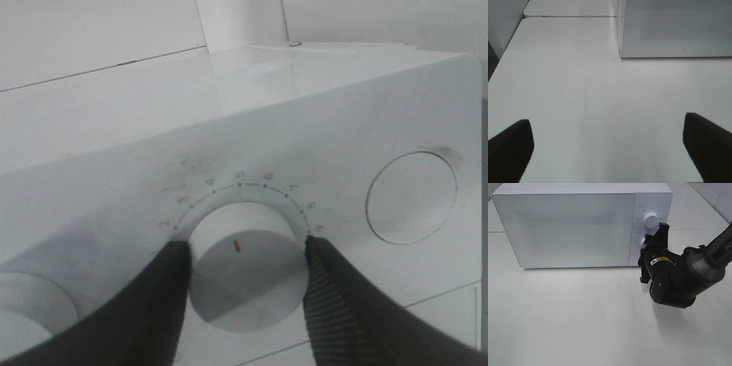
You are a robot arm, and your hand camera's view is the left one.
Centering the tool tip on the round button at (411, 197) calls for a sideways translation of 5.8 cm right.
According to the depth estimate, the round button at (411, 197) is 13.2 cm from the camera.
